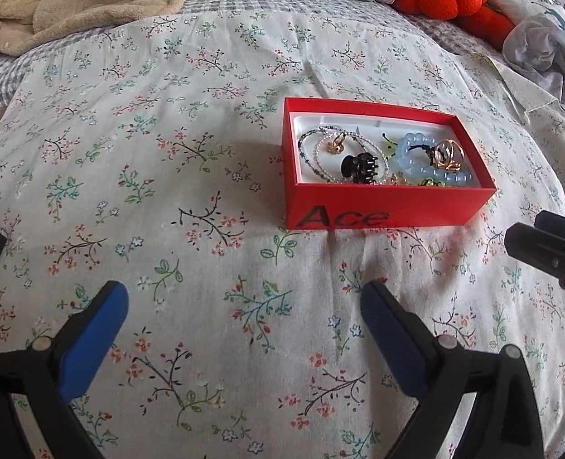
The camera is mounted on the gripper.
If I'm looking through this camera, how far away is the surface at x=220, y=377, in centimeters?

Roughly 16 cm from the viewpoint.

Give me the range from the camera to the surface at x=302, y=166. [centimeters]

I'd say 20 cm.

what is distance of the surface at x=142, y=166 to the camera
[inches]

The camera is 9 in from the surface at x=142, y=166.

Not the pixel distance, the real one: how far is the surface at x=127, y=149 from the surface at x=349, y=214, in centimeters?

I'd say 21 cm.

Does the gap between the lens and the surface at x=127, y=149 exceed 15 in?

no

